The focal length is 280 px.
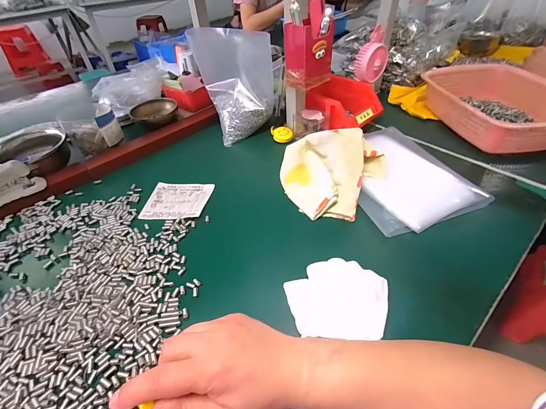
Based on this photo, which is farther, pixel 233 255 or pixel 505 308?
pixel 505 308

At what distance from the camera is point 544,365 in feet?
3.175

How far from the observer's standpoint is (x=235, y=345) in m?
0.214

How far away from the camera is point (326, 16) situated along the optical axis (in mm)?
446

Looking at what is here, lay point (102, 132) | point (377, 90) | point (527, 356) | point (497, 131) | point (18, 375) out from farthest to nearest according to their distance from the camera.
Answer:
1. point (527, 356)
2. point (377, 90)
3. point (102, 132)
4. point (497, 131)
5. point (18, 375)

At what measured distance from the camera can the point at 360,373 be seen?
0.226 metres

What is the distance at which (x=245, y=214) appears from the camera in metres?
0.448

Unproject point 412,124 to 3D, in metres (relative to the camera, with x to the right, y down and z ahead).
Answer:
(0.317, -0.183, 0.626)

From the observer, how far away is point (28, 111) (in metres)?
0.737

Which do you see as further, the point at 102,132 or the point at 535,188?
the point at 102,132

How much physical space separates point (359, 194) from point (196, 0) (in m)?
0.568

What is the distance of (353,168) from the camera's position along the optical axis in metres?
0.447

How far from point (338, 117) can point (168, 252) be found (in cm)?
39.8

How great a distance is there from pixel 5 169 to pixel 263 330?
49.1 cm

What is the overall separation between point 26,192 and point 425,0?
1381mm

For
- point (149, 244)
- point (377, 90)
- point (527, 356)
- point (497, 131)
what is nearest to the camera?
point (149, 244)

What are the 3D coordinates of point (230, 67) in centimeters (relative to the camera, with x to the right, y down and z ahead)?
(-8.6, -27.8, 56.0)

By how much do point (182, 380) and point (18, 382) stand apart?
234mm

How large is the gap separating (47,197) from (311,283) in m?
0.493

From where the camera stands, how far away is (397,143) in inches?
20.75

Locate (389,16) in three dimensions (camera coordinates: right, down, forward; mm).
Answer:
(259, -419, 614)

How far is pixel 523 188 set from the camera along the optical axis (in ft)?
1.469

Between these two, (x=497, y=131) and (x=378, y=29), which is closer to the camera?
(x=497, y=131)
